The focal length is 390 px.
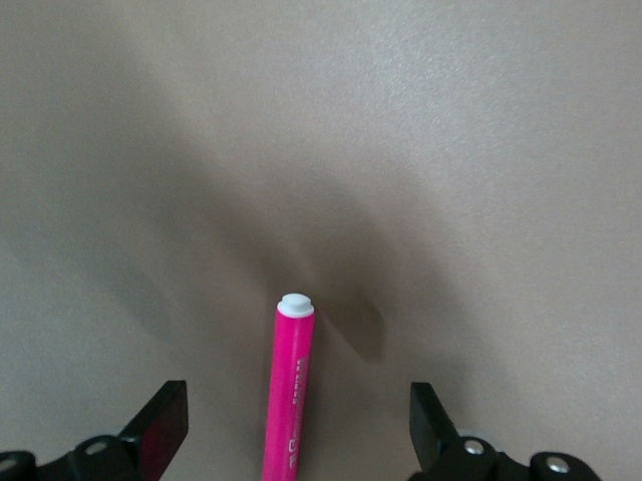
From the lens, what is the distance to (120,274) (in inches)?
6.79

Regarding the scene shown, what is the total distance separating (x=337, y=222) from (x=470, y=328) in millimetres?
69

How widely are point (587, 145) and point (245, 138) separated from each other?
0.126 metres

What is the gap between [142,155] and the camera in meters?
0.160

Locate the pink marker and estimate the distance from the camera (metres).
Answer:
(291, 392), 0.156 metres

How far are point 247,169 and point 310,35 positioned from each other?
55mm

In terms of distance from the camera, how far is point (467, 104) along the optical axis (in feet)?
0.460

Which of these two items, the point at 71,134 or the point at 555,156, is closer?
the point at 555,156

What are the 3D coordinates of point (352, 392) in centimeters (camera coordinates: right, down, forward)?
(1.2, 6.5, 17.0)

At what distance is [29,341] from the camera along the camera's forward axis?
0.611ft

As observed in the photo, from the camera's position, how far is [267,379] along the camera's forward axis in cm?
17.4

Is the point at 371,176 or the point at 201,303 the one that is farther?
the point at 201,303

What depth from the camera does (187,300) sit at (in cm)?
17.1

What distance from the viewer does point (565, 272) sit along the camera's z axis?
0.487ft

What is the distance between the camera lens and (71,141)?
0.533ft

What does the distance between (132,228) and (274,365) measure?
84 millimetres

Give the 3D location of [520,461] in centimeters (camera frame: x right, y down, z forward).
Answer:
(8.5, 9.4, 16.7)

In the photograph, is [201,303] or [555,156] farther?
[201,303]
